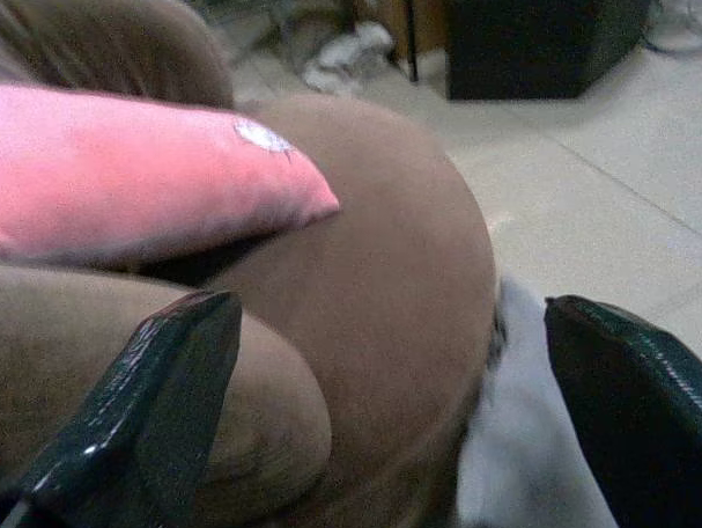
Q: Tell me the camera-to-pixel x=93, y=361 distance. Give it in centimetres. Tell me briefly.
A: It's roughly 23.4 centimeters from the lens.
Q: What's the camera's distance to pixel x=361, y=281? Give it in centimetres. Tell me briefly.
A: Around 51.9 centimeters.
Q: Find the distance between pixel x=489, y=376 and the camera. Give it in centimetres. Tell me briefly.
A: I'd estimate 49.8 centimeters.
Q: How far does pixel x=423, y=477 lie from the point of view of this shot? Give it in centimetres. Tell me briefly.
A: Its depth is about 47.3 centimeters.
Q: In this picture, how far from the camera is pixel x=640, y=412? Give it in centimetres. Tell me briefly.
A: It's roughly 7.0 centimeters from the lens.
